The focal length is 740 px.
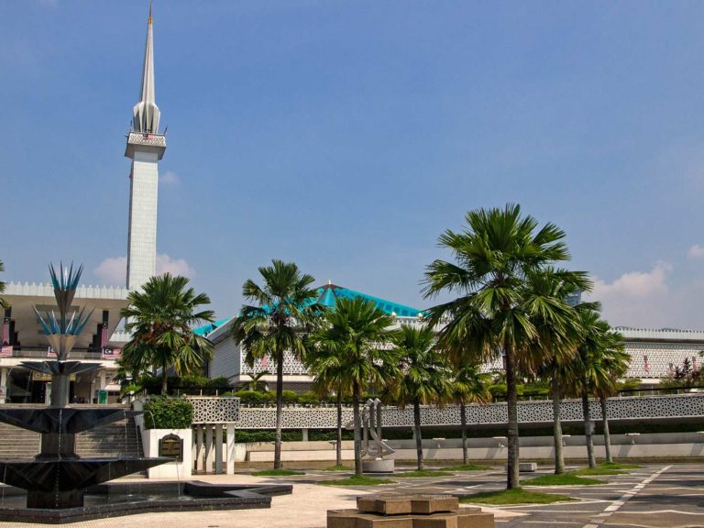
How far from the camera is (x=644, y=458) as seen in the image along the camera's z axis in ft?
128

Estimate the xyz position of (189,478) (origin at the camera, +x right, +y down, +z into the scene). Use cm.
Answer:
(-666, 880, 2996)

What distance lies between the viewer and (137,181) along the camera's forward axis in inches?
2959

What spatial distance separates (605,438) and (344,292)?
31311 millimetres

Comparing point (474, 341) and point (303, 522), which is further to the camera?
point (474, 341)

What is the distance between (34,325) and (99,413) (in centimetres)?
4726

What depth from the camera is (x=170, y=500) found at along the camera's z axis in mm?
16520

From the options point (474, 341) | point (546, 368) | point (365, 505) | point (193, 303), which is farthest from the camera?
point (193, 303)

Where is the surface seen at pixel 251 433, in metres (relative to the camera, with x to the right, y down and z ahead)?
(-5.94, 10.00, 43.40)

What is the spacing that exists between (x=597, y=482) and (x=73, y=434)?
1656 centimetres

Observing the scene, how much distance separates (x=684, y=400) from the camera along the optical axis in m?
38.6

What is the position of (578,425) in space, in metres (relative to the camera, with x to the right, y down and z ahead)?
(12.71, 9.07, 41.73)

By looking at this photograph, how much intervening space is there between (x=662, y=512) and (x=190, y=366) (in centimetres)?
2241

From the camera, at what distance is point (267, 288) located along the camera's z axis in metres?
34.5

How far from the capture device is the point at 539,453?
139 ft

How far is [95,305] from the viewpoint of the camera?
5214 centimetres

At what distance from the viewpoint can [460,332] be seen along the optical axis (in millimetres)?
19128

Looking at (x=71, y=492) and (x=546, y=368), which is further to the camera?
(x=546, y=368)

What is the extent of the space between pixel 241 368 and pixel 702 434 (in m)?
29.4

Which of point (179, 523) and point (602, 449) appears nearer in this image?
point (179, 523)

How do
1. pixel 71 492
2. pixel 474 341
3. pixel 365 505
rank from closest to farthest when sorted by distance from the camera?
pixel 365 505
pixel 71 492
pixel 474 341

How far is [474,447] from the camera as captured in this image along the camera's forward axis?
44.1 m

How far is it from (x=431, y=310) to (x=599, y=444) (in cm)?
2585
